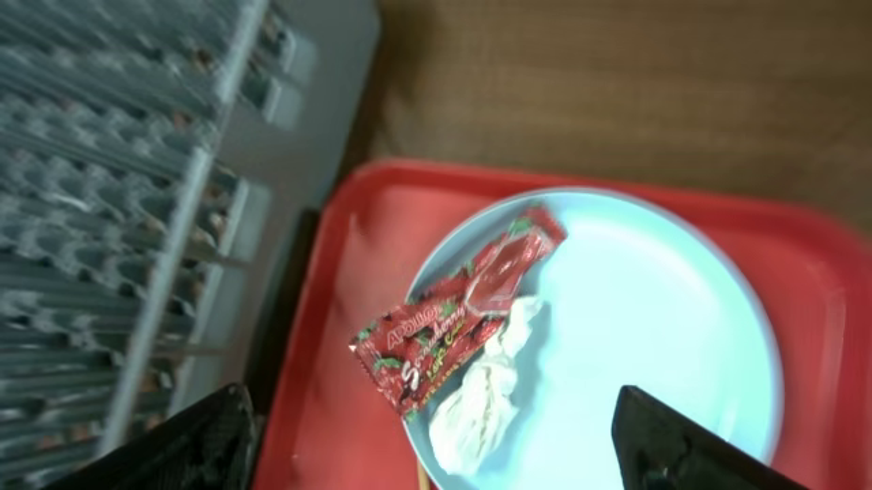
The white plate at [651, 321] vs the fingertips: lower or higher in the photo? Higher
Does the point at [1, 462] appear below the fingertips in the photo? Yes
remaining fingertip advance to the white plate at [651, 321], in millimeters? About 123 millimeters
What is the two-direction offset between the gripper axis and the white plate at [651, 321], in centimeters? Right 11.5 centimeters, down 6.2 centimeters
